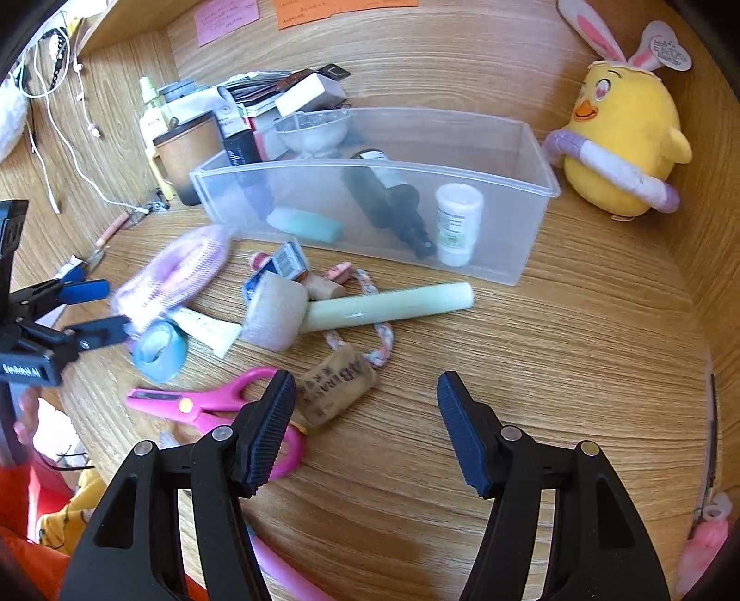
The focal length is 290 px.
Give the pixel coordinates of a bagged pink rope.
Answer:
[181,268]

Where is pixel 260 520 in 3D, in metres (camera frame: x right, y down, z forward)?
(-0.048, 0.098, 0.098)

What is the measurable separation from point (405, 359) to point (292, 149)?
0.925ft

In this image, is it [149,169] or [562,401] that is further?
[149,169]

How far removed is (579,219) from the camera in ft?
0.687

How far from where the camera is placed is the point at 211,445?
0.214 ft

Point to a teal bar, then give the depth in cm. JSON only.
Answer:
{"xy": [305, 224], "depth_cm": 19.8}

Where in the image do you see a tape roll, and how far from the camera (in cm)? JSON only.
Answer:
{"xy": [173, 353], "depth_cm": 15.2}

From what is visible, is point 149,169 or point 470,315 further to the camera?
point 149,169

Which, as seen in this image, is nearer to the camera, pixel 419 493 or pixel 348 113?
pixel 419 493

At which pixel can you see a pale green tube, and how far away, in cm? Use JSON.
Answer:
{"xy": [393, 303], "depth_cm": 15.1}

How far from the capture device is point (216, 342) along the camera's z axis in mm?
163

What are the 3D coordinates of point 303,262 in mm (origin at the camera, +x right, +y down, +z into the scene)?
(-36, -26, 166)

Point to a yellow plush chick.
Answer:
(625,139)

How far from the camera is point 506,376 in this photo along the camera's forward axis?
0.131 meters

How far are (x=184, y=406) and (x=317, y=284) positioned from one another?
0.105 m

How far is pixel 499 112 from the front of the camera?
0.924 feet

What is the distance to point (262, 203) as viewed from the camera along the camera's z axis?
19.3 cm

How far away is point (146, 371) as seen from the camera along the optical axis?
0.144 m

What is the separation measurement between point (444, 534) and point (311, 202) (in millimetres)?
198

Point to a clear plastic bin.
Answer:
[532, 231]

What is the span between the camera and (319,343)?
0.160 metres

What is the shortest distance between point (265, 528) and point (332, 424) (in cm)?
6.3
